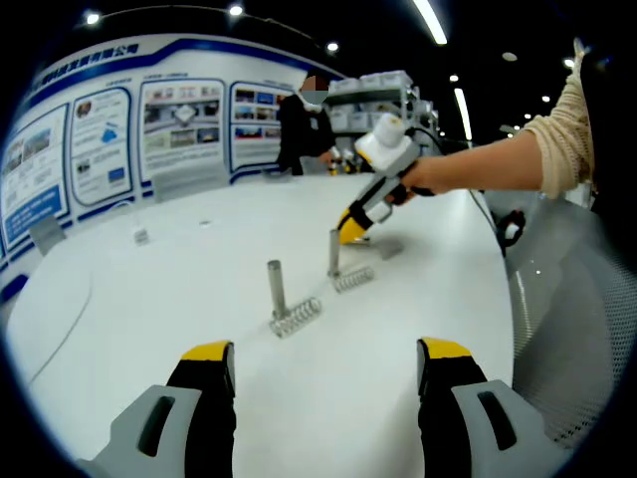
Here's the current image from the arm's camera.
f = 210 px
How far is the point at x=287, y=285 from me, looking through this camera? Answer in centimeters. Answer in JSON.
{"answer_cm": 24.0}
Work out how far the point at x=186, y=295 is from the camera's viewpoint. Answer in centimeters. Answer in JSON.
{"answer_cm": 21.0}
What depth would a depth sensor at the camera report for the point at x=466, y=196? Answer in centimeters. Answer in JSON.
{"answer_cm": 93.4}
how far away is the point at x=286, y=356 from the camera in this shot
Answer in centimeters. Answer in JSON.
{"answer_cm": 15.0}
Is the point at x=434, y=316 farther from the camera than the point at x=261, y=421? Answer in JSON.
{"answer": true}
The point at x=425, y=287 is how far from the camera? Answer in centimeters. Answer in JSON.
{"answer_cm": 23.3}
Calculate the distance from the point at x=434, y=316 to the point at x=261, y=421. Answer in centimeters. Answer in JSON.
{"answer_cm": 18.4}
